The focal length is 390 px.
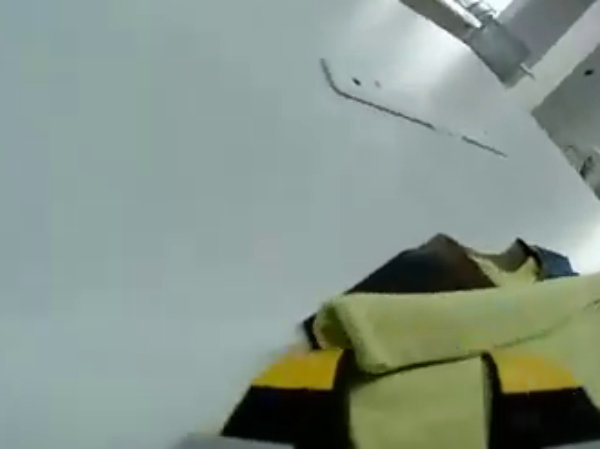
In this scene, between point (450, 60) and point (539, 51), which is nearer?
point (450, 60)

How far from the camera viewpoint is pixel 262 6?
355mm

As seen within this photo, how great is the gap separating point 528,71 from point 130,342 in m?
3.923

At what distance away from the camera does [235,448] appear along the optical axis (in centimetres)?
7.3

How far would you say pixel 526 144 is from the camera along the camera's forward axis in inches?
22.78

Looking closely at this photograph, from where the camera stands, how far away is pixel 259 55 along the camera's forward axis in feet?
0.935

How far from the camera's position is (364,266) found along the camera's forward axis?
197mm

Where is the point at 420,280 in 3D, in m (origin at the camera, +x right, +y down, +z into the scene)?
(0.064, 0.031, 0.198)

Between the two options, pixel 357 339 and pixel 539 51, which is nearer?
pixel 357 339

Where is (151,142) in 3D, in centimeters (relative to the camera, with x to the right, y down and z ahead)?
(-7.5, -3.7, 17.7)

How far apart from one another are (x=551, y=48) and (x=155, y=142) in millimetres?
4556

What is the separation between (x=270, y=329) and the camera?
149mm

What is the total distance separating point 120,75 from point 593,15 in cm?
480.1

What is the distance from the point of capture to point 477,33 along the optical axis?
2.455 metres

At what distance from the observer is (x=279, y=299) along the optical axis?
0.161 metres

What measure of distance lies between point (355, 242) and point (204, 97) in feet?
0.407

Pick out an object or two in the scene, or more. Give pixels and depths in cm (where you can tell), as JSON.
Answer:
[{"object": "white table", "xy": [53, 168]}, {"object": "yellow-green garment", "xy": [444, 359], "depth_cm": 16.4}]

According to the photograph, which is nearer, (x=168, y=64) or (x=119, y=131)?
(x=119, y=131)
